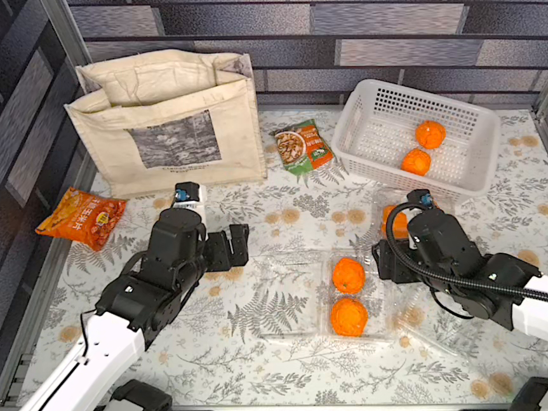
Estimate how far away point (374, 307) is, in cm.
89.7
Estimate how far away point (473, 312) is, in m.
0.587
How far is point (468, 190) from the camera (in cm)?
95.3
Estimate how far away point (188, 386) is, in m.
0.809
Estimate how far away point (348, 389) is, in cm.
80.5
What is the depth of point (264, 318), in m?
0.883
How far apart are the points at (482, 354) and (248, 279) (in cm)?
46.4
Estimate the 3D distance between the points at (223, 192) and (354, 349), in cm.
44.7
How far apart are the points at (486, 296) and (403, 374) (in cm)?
33.7
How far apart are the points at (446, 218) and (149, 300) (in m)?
0.395
